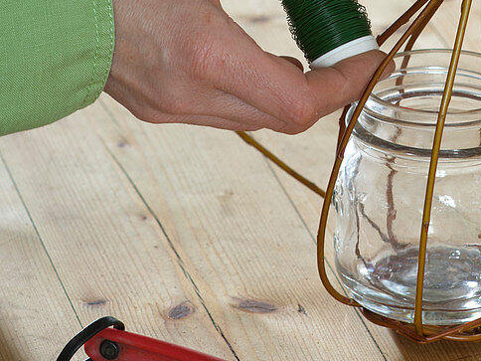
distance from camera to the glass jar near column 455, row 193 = 75.1 cm.
